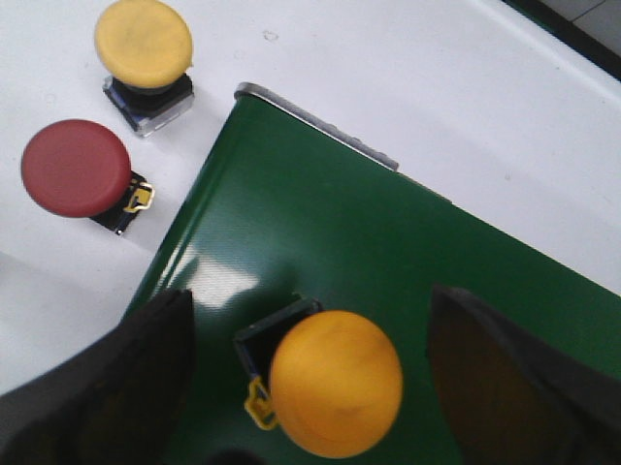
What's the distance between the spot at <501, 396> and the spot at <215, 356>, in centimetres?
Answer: Approximately 13.0 cm
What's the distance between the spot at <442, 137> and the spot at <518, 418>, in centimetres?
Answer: Approximately 25.4 cm
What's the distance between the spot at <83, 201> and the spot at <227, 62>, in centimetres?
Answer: Approximately 13.5 cm
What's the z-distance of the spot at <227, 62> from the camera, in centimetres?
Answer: Approximately 28.0 cm
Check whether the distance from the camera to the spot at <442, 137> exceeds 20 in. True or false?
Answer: False
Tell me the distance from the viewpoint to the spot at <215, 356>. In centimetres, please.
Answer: Approximately 19.2 cm
